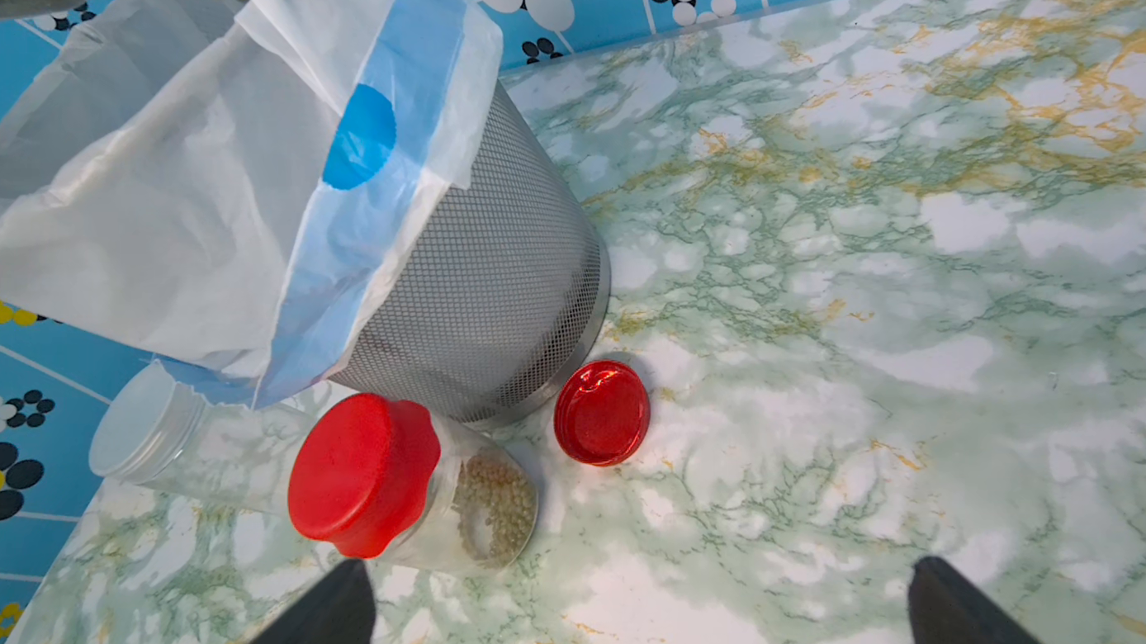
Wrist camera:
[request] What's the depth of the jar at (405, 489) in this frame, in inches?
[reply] 10.3 in.
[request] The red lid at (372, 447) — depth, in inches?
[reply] 10.3 in.
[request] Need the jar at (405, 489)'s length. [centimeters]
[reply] 13.7 cm.
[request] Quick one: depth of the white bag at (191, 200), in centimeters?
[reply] 19.1 cm.
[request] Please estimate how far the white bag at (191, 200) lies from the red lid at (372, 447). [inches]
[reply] 5.0 in.
